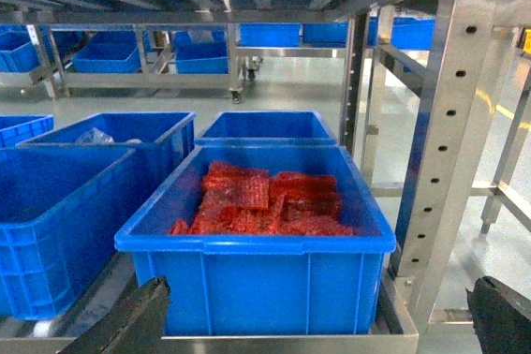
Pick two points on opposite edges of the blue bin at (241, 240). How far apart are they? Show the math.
Physical span ≈ 34.0 cm
Edges: (115, 240), (394, 240)
Span in pixels = 394 - 115 = 279 px
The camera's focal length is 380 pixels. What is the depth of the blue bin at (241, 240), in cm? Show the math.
Distance = focal length × physical span / span in pixels = 380 × 34.0 / 279 = 46.3 cm
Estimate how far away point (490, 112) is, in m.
0.52
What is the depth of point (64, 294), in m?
0.58
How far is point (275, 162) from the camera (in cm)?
89.8
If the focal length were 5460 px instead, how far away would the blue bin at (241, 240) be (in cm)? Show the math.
Distance = focal length × physical span / span in pixels = 5460 × 34.0 / 279 = 665.4 cm
